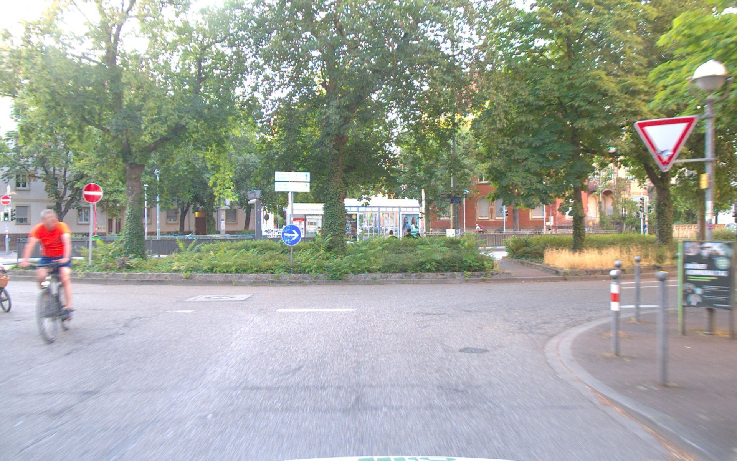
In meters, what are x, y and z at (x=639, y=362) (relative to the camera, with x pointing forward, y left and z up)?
(6.84, -2.93, -1.42)

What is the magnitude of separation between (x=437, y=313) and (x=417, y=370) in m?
4.59

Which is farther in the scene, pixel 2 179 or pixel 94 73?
pixel 2 179

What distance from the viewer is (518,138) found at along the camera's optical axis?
66.3ft

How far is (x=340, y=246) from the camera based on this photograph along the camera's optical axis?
19.4 m

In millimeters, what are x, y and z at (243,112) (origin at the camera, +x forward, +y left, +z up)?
(21725, 4602, 3809)

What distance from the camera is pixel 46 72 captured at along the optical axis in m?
19.9

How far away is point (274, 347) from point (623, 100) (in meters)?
14.6

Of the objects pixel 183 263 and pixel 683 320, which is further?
pixel 183 263

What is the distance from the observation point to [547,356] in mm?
7411

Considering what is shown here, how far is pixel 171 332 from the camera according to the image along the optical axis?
9.01 metres

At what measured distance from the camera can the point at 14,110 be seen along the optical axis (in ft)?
174

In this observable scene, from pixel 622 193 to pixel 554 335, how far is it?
65221 millimetres

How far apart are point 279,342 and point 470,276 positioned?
10480 mm

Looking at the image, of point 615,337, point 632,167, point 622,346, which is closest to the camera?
point 622,346

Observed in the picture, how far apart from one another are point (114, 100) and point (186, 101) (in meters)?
2.14

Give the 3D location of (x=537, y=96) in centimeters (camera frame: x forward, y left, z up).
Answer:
(1994, -524, 398)

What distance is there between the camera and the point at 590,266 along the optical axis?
18.9 meters

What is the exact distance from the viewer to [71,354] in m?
7.59

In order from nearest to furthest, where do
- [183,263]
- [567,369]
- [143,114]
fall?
1. [567,369]
2. [143,114]
3. [183,263]

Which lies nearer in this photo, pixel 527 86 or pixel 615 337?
pixel 615 337

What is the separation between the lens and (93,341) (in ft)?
28.6

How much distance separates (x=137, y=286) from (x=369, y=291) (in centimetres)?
676
